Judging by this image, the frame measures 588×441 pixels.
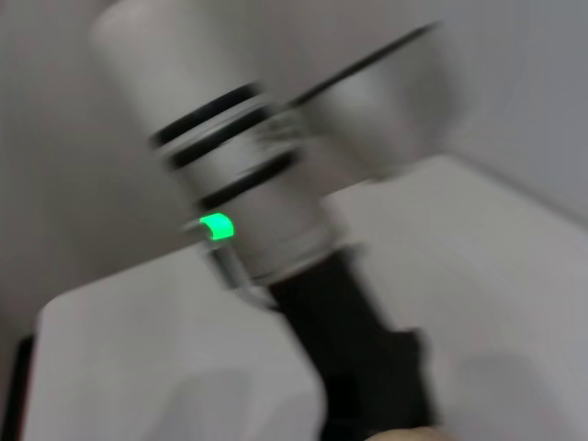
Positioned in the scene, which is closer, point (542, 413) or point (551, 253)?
point (542, 413)

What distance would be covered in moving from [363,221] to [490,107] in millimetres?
189

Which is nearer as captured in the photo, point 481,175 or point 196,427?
point 196,427

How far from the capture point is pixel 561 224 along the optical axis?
0.56m

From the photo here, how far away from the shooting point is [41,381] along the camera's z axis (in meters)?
0.54

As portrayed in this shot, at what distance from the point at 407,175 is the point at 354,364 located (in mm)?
466

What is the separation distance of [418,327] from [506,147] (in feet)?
0.86

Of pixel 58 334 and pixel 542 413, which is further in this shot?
pixel 58 334

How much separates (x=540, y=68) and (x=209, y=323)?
1.315ft

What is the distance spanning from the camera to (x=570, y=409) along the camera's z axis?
0.39m

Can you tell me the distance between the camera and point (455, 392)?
0.42m

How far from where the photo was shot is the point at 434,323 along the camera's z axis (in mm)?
485

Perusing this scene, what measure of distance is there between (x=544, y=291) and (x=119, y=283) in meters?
0.46

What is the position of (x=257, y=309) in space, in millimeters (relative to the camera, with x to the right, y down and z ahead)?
(-43, 88, 561)

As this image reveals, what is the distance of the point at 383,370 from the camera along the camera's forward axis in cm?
29.3

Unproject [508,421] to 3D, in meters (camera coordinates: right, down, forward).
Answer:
(0.144, 0.138, 0.387)

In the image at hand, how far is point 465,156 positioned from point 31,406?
567 mm

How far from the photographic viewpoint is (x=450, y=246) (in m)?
0.58

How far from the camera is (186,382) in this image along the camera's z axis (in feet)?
1.62

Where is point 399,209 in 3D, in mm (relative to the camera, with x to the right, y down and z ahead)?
(118, -14, 662)

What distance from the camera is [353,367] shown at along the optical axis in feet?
0.96
